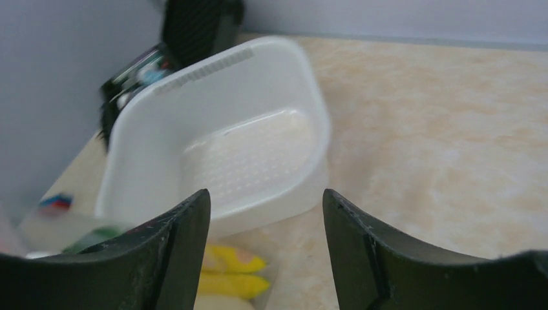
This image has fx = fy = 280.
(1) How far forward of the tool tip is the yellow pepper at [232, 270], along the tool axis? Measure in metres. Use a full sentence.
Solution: Depth-wise, along the approach, the yellow pepper at [232, 270] lies in front of the fingers by 0.041m.
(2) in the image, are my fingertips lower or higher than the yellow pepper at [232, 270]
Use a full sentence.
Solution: In the image, the fingertips appear higher than the yellow pepper at [232, 270].
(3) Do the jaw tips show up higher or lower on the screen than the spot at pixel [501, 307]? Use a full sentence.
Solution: The jaw tips are higher in the image.
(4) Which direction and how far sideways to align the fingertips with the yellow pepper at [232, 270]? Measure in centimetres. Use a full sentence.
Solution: The lateral offset of the yellow pepper at [232, 270] from the gripper fingertips is 5.0cm left.
